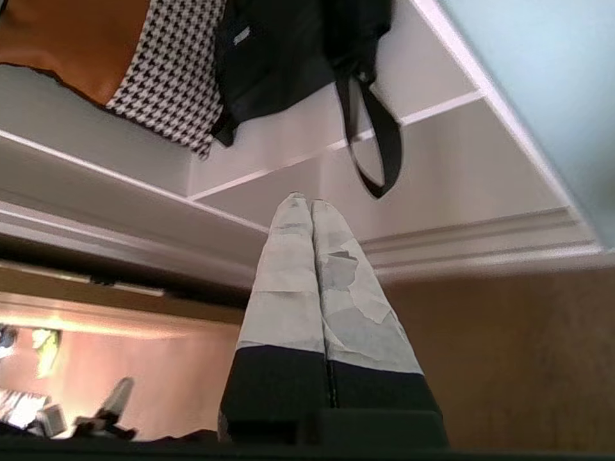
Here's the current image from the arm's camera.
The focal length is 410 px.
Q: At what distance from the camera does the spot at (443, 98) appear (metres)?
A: I'd say 0.496 metres.
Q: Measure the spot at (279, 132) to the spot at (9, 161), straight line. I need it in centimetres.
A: About 43.5 centimetres, straight-line.
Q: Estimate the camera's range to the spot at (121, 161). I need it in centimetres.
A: The depth is 64.2 centimetres.
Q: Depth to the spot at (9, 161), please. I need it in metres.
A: It's 0.605 metres away.
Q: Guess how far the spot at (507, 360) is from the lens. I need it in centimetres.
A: Roughly 80.5 centimetres from the viewpoint.
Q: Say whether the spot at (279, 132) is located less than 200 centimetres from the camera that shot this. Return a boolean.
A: true
